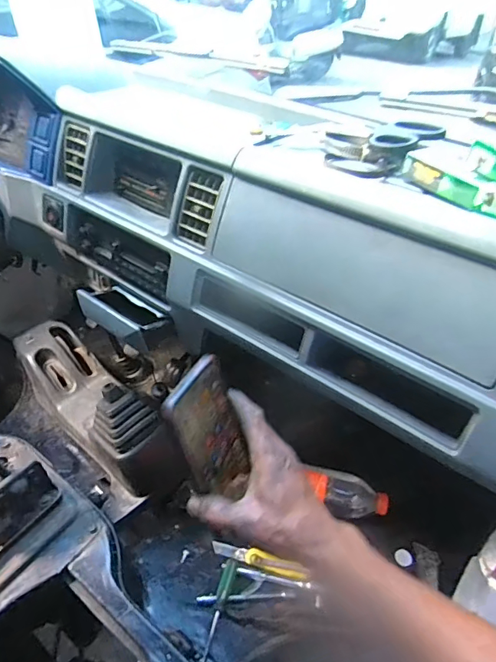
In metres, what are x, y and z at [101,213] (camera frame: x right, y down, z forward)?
(-0.190, -0.152, 0.593)

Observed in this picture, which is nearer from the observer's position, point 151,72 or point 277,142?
point 277,142

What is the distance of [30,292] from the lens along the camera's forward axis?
3.893 feet

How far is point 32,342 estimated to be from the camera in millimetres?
1037

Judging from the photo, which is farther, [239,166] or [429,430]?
[239,166]

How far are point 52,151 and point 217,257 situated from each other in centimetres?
30.9

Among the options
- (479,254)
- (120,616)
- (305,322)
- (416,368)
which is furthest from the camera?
(120,616)

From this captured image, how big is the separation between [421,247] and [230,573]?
25.98 inches

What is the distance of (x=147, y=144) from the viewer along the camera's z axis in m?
0.535

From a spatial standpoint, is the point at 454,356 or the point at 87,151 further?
the point at 87,151

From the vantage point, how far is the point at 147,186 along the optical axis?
0.605 metres

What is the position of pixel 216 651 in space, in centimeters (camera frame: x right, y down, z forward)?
(-5.1, 50.3, 73.3)

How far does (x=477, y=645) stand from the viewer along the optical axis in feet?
1.183

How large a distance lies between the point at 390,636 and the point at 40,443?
0.859m

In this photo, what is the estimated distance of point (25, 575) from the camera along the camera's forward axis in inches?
24.57

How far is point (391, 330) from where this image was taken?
42.1 centimetres

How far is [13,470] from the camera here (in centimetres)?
62.7

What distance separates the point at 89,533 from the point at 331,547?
0.416m

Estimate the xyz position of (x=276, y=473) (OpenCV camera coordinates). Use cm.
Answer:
(2.5, 12.4, 40.7)

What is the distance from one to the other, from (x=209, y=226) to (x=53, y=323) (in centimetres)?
71.9

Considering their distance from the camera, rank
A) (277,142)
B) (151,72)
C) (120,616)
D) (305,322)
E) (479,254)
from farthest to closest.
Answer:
(151,72) → (120,616) → (277,142) → (305,322) → (479,254)

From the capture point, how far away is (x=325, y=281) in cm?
44.9

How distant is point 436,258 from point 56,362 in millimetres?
875
